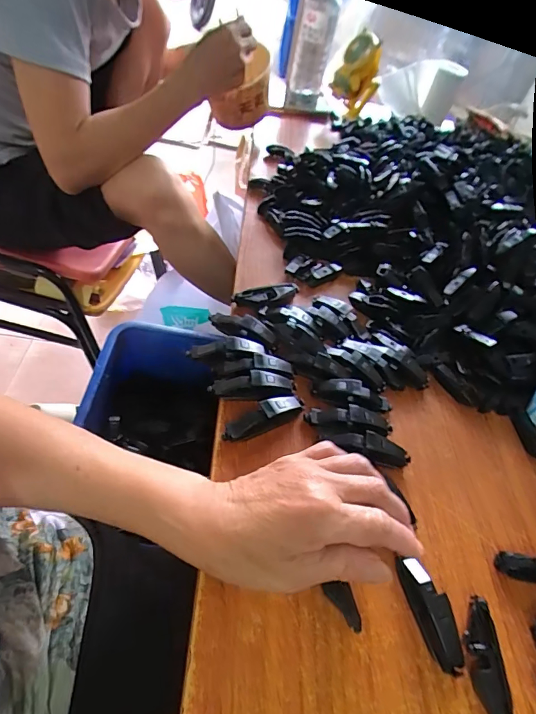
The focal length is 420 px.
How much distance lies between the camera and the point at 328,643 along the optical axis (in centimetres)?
28.5

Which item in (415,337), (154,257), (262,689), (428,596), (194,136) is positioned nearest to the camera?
(262,689)

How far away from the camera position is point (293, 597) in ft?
0.971

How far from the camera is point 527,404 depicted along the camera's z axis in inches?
17.58

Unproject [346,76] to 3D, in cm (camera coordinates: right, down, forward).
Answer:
(16.3, -58.4, 88.2)

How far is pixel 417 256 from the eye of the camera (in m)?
0.546

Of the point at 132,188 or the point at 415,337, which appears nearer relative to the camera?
the point at 415,337

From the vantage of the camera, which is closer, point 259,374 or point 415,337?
point 259,374

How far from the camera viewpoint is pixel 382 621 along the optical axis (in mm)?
299

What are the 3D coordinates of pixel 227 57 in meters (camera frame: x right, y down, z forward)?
(-0.057, -0.428, 0.606)

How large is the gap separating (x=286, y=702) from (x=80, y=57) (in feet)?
2.096

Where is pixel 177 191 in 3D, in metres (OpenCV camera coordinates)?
(-0.121, -0.223, 0.569)

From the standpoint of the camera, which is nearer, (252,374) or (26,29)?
(252,374)

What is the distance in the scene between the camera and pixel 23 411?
1.041 ft

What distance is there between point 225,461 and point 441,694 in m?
0.216

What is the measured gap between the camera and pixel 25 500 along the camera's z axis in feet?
0.997

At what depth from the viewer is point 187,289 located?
3.130ft

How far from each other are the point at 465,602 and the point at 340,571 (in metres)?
0.128

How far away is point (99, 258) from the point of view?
29.92 inches

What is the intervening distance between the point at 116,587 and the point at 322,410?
23.7 cm

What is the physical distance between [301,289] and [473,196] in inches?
10.51

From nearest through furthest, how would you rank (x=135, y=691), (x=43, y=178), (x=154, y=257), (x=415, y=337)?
(x=135, y=691) → (x=415, y=337) → (x=43, y=178) → (x=154, y=257)

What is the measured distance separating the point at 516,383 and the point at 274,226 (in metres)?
0.357
